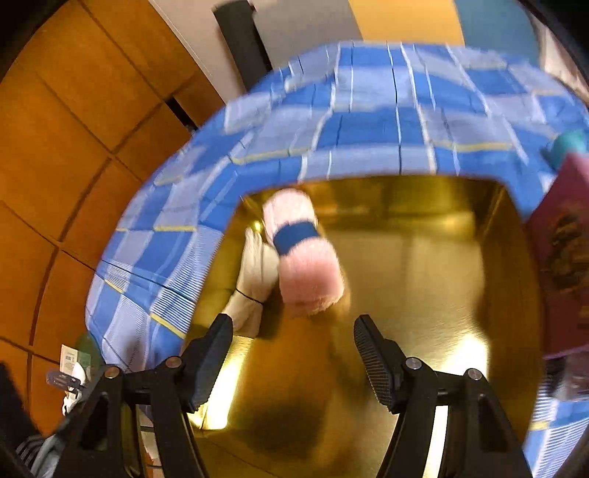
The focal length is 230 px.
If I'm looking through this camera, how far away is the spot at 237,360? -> ~204 mm.
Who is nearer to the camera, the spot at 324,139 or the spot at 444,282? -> The spot at 444,282.
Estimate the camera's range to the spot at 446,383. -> ~62 mm.
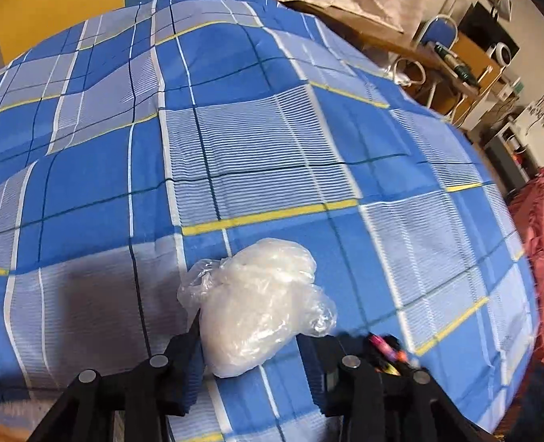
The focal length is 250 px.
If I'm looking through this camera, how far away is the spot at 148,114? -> ~243 mm.
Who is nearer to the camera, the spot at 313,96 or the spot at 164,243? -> The spot at 164,243.
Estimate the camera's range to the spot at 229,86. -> ~277 mm.
